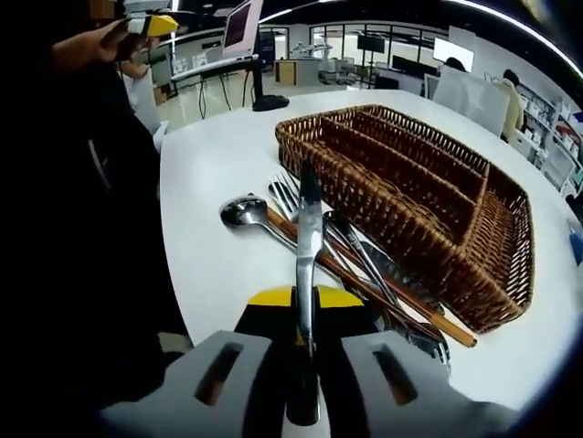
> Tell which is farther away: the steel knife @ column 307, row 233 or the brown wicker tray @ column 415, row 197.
The brown wicker tray
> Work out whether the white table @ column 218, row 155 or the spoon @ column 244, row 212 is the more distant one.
The white table
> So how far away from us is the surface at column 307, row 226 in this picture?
5.2 inches
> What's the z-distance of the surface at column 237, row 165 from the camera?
10.5 inches
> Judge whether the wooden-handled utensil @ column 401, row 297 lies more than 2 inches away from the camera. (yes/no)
Yes
